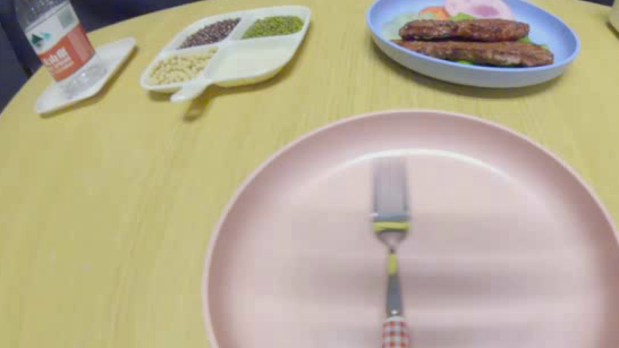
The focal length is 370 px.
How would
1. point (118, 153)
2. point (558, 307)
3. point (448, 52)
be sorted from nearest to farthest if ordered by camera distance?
point (558, 307), point (448, 52), point (118, 153)

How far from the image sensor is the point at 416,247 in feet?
0.569

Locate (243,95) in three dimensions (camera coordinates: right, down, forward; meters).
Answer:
(-0.059, -0.075, 0.302)

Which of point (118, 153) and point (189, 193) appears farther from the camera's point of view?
point (118, 153)

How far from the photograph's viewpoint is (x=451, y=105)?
0.256 metres

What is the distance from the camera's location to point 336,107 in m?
0.270

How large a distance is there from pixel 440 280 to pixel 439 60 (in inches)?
6.99

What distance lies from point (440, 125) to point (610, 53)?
11.76 inches

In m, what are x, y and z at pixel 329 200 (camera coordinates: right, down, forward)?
(0.011, 0.016, 0.201)

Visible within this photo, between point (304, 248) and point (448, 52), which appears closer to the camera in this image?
point (304, 248)

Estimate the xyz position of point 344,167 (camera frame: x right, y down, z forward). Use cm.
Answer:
(2.0, -0.5, 21.2)

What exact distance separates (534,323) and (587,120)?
0.661 feet

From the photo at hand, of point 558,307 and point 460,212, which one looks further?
point 460,212

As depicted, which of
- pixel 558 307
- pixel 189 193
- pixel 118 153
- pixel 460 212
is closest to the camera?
pixel 558 307

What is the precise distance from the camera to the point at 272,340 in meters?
0.149

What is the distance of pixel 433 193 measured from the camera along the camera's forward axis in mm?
193

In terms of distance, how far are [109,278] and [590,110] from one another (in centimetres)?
38.7

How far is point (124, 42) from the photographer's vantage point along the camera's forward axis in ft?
1.391

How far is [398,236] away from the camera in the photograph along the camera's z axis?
17.9cm

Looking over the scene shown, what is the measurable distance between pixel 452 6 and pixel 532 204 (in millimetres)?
290

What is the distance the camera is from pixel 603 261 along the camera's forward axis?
0.426 feet

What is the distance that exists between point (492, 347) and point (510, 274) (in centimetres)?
4.4

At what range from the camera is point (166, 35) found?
0.437 meters
